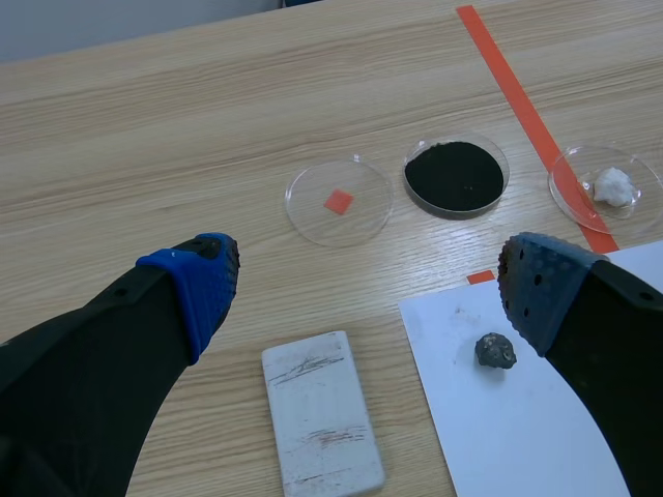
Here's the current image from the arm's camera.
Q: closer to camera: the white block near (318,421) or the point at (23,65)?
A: the white block near (318,421)
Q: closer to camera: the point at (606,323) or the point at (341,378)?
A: the point at (606,323)
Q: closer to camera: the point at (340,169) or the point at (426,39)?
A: the point at (340,169)
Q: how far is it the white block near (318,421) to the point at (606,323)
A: 20.9 centimetres
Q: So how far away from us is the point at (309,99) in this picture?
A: 41.1 centimetres
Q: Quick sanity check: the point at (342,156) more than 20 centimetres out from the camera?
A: yes
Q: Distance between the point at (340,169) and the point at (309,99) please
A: 9.6 centimetres
